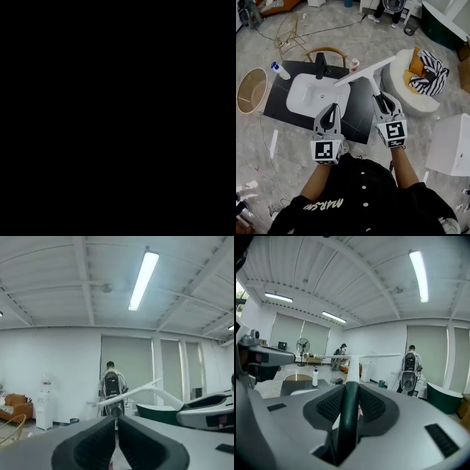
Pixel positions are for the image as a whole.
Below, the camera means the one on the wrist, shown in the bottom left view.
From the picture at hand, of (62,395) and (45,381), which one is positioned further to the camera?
(62,395)

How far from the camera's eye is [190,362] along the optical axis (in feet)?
10.67

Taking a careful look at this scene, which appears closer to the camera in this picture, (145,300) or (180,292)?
(180,292)

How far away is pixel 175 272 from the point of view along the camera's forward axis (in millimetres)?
1487

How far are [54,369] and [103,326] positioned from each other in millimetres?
1753

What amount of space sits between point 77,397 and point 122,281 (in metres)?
2.65

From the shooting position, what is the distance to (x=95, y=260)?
1.35 m

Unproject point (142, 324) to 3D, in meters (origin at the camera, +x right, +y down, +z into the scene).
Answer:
(0.715, -0.802, 3.051)

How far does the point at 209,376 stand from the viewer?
309.9 centimetres

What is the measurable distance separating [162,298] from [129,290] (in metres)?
0.75

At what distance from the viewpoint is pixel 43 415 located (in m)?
1.94

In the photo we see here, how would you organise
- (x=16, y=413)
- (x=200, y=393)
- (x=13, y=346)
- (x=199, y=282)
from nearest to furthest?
(x=199, y=282) < (x=16, y=413) < (x=13, y=346) < (x=200, y=393)

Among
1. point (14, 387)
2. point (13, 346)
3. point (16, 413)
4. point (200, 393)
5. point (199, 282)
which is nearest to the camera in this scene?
point (199, 282)

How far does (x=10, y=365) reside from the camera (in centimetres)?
247.8

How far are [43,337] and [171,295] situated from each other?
340.4 centimetres

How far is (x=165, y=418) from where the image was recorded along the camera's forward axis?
6.636ft

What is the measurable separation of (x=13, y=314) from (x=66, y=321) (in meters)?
1.63

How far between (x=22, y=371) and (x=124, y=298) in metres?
3.27

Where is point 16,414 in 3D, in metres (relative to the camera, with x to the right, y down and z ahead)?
(-2.202, 1.328, 1.701)

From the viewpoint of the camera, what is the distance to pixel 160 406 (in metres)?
2.52

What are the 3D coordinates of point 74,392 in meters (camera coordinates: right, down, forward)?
(-1.064, 0.989, 2.577)

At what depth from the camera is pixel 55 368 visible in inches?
104.92

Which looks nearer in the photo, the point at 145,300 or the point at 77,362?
the point at 145,300
